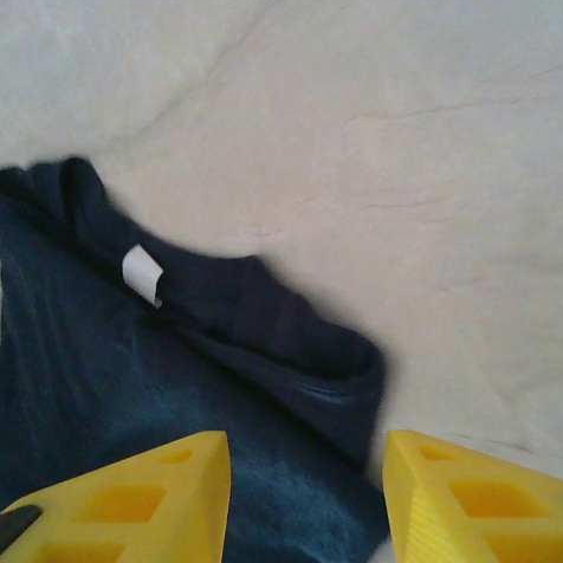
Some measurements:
Q1. In meters, what are the coordinates of the white label in a camera-aligned frame (x right, y down, z forward) whose origin is the gripper's fingertip point?
A1. -0.077, -0.038, 0.134

